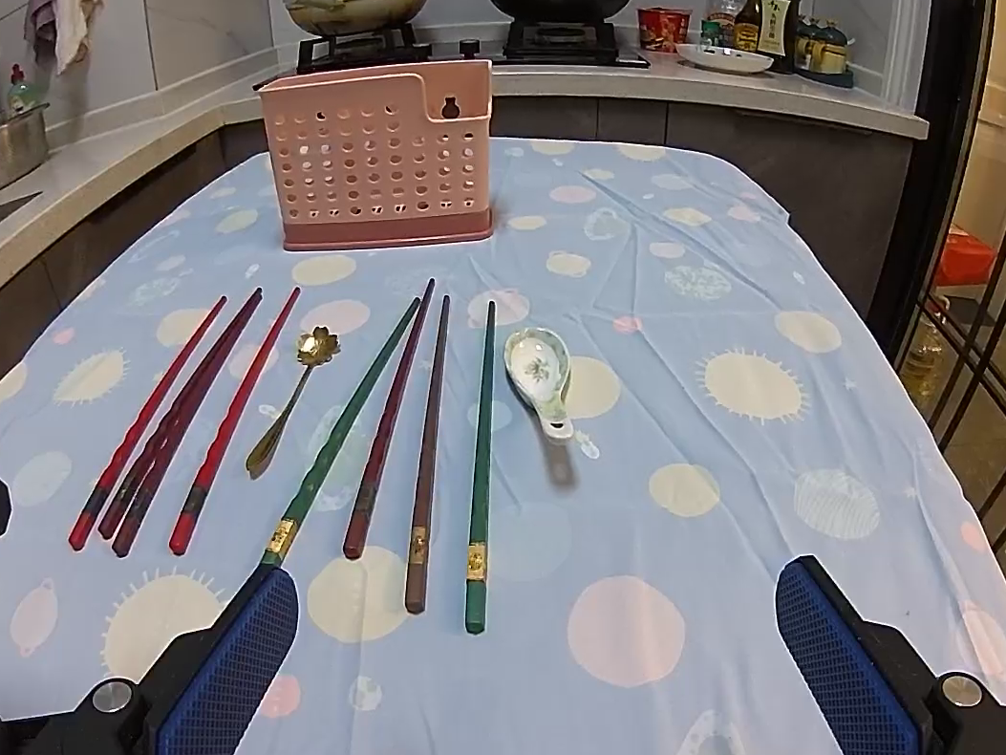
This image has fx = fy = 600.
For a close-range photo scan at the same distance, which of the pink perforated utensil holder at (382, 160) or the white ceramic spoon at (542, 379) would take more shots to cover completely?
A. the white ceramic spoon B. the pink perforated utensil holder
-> B.
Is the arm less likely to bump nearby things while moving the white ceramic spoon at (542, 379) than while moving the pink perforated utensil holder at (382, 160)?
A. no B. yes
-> B.
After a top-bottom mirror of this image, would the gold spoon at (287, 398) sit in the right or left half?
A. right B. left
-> B.
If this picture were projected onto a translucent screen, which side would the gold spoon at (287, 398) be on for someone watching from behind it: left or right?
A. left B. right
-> B.
